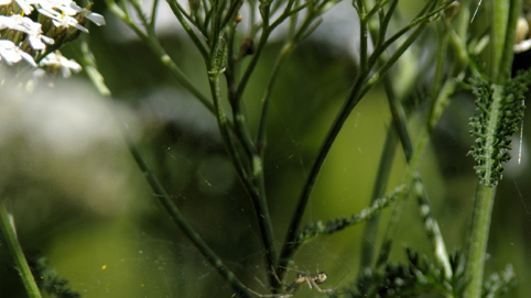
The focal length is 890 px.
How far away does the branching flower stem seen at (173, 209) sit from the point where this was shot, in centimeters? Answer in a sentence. From where the picture was taken, the branching flower stem seen at (173, 209) is about 15.3 cm away.
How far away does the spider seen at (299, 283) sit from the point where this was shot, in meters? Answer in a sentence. Looking through the camera, the spider seen at (299, 283) is about 0.149 m away.
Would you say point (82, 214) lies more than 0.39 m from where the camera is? No
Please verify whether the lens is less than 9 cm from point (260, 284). No
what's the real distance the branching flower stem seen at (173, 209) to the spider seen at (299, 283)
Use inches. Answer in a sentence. The estimated distance from the spider seen at (299, 283) to the branching flower stem seen at (173, 209) is 1.0 in.
